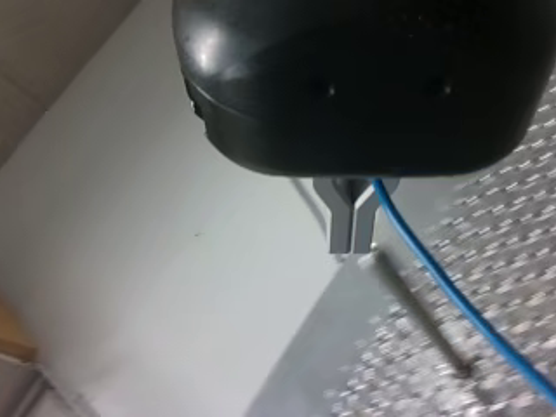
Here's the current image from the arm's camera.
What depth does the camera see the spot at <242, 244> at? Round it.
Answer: around 139 cm
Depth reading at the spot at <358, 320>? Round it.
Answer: around 37 cm
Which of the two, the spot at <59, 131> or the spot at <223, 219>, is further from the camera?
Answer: the spot at <59, 131>
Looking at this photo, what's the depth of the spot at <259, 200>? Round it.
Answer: around 145 cm
